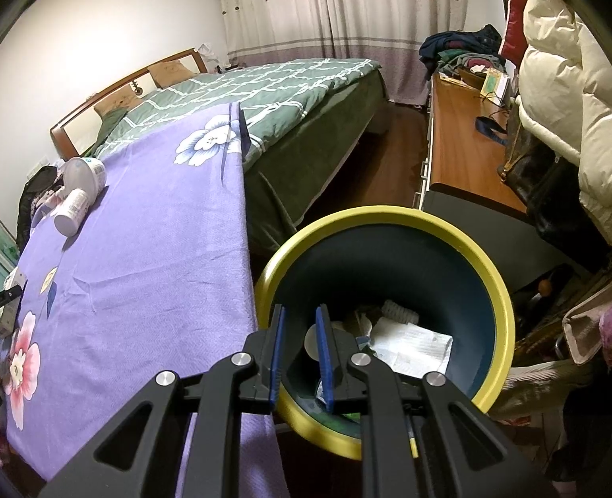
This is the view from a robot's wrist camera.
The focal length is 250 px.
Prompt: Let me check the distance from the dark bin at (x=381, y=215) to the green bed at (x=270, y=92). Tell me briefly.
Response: Best guess: 43.7 inches.

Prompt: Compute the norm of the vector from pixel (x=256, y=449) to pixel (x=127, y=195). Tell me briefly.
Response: The distance is about 13.2 inches.

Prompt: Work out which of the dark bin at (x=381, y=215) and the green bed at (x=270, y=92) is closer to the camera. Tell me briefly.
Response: The dark bin is nearer.

